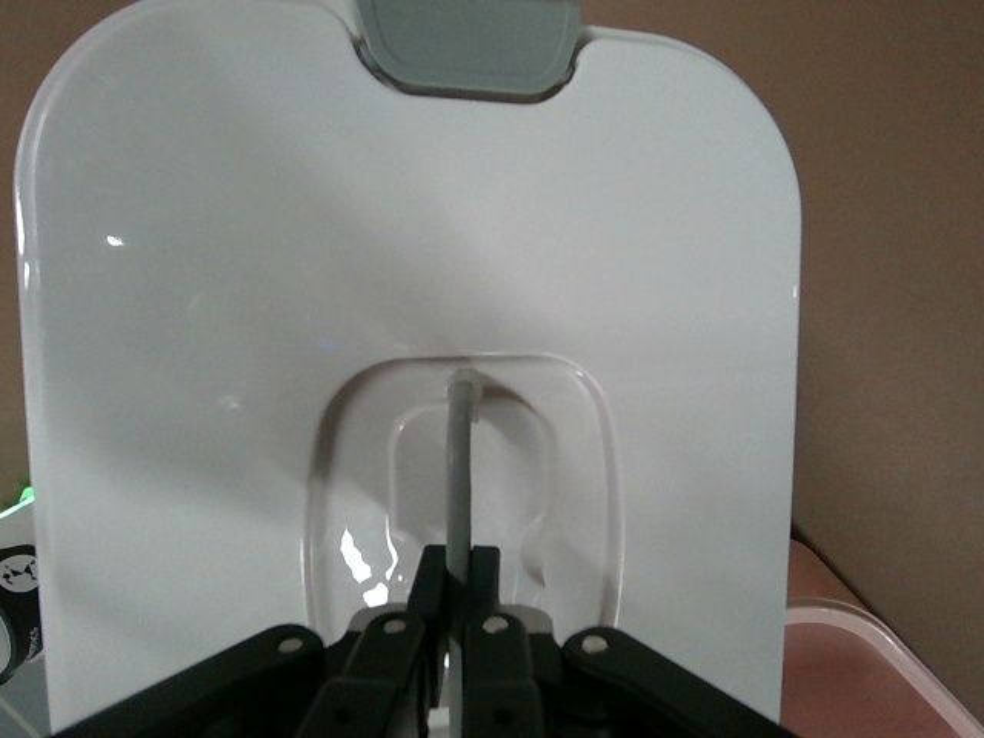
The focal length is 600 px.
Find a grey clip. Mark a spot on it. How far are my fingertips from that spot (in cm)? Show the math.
Where the fingertips would meet: at (459, 600), depth ≈ 16.4 cm
Grey clip: at (494, 49), depth ≈ 17.3 cm
Ahead = object depth − fingertip depth = 17.3 − 16.4 = 0.9 cm
Right of the fingertips ≈ 1.0 cm
Down from the fingertips ≈ -15.7 cm
Distance = √(ahead² + right² + down²) = √(0.9² + 1.0² + (-15.7)²) = 15.8 cm
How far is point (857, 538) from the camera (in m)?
0.487
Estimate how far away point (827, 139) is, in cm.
42.1
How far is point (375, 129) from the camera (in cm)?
17.4
